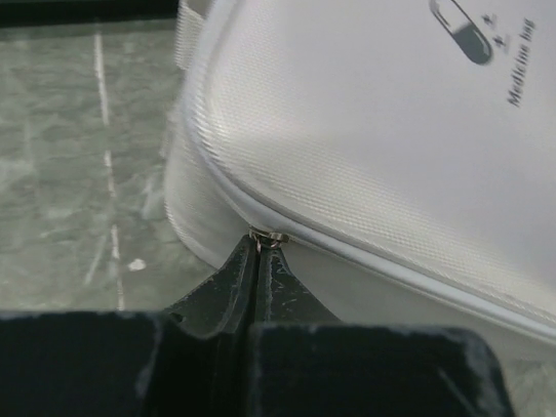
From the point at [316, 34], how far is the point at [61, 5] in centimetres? around 14.4 centimeters
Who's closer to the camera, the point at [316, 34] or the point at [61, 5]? the point at [316, 34]
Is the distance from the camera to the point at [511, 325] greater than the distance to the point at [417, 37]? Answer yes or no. no
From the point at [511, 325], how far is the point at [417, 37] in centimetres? around 11.9 centimeters
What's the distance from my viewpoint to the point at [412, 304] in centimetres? around 14.8 centimeters
